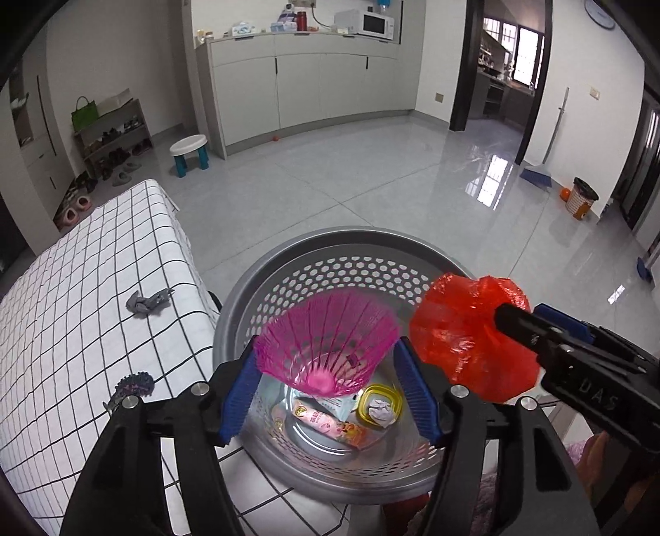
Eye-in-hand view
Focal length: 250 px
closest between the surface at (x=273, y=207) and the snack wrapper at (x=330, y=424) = The snack wrapper at (x=330, y=424).
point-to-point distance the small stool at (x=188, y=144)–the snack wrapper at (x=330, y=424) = 63.5in.
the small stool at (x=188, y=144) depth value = 48.1in.
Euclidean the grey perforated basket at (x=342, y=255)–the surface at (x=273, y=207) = 35.1in.
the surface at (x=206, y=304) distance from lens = 10.2in.
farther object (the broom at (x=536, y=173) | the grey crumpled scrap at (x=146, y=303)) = The broom.
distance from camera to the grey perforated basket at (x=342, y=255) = 11.5in.
